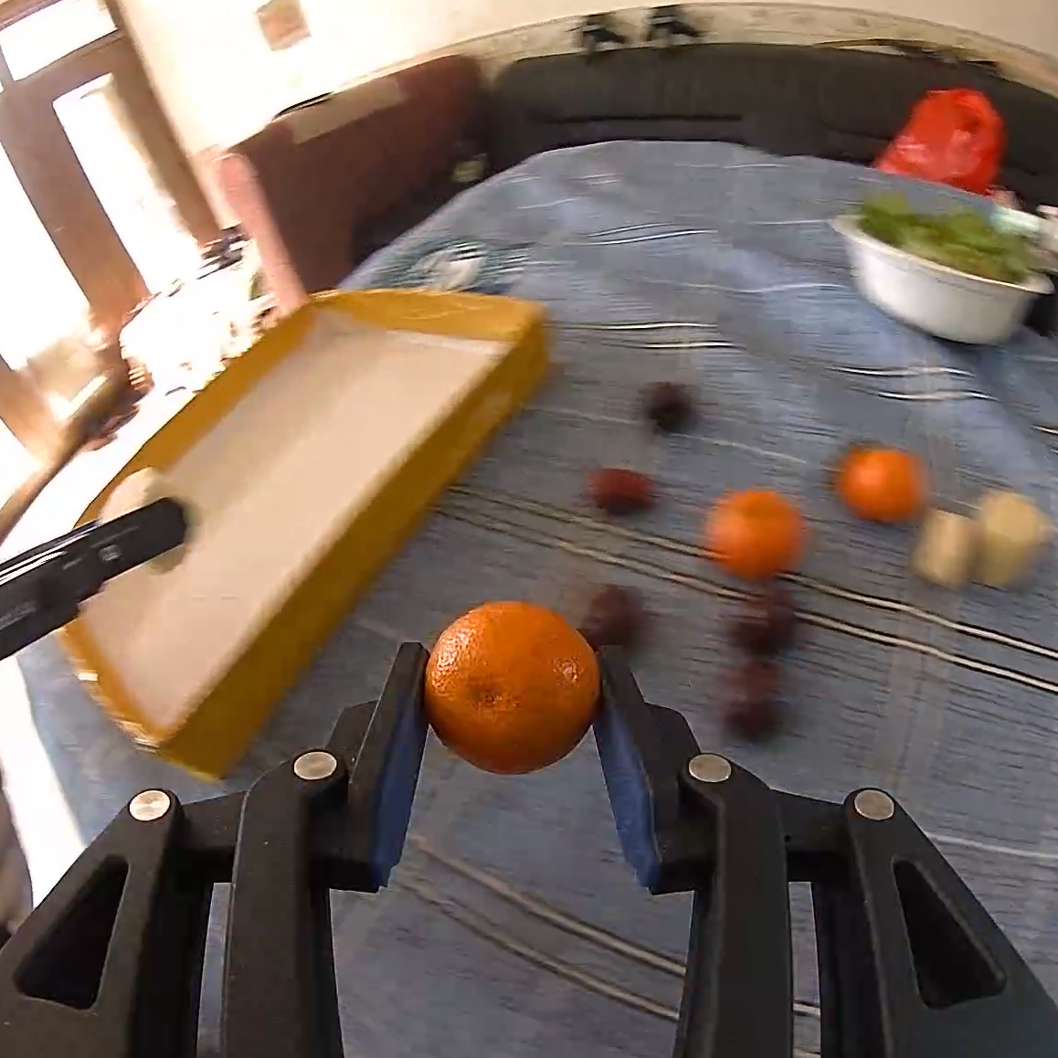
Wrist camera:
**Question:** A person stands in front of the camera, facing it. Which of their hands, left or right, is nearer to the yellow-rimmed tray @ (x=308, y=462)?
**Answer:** Right

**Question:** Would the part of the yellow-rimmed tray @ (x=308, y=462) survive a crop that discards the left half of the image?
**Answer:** No

